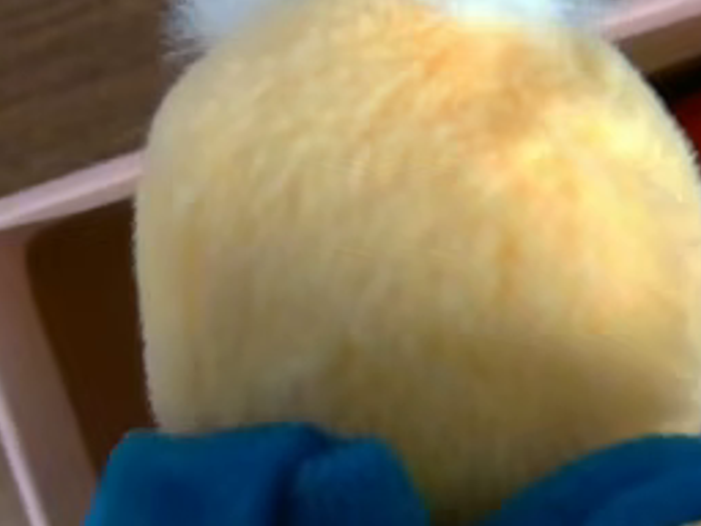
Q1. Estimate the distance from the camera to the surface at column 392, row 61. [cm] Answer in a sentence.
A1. Relative to the camera, the surface at column 392, row 61 sits at a depth of 8.1 cm.

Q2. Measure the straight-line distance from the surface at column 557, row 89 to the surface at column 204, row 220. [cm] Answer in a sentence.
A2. The distance separating the surface at column 557, row 89 and the surface at column 204, row 220 is roughly 3.3 cm.

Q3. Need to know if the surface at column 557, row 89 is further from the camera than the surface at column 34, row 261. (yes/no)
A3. no

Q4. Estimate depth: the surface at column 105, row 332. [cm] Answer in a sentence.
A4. Looking through the camera, the surface at column 105, row 332 is about 10.9 cm away.

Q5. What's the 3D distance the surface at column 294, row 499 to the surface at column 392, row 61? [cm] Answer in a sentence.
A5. The surface at column 392, row 61 lies at a distance from the surface at column 294, row 499 of about 3.9 cm.

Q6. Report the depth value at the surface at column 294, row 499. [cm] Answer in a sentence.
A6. The surface at column 294, row 499 has a depth from the camera of 6.5 cm.

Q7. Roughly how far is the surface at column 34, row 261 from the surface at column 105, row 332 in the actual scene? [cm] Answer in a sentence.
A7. Measured in 3D, the distance from the surface at column 34, row 261 to the surface at column 105, row 332 is 1.2 cm.

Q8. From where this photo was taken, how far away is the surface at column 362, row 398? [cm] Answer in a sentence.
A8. The camera sees the surface at column 362, row 398 at a depth of 7.6 cm.

